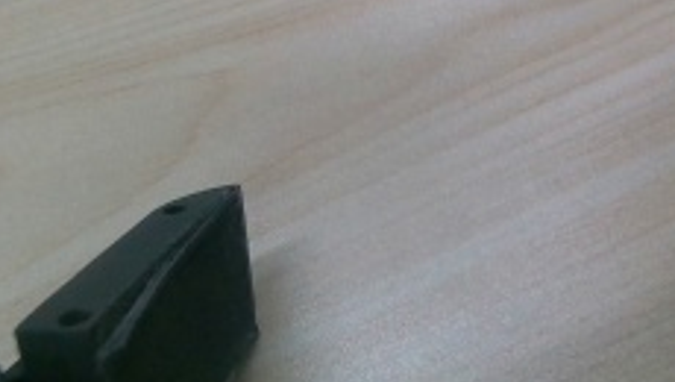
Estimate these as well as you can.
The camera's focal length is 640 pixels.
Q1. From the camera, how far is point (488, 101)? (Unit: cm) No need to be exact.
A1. 13 centimeters

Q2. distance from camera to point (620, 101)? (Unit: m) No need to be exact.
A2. 0.13 meters

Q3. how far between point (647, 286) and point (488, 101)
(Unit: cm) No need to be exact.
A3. 5 centimeters

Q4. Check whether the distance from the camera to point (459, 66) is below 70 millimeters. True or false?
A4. False

